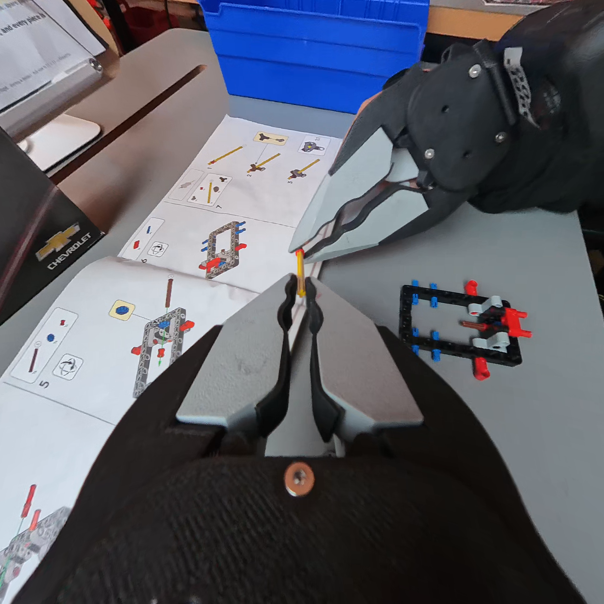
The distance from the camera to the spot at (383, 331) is 9 centimeters.
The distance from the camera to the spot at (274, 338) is 9 centimeters.
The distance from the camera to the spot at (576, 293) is 23 centimeters.
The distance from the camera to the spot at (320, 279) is 24 centimeters.
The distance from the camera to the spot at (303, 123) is 37 centimeters.
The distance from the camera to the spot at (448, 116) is 15 centimeters.
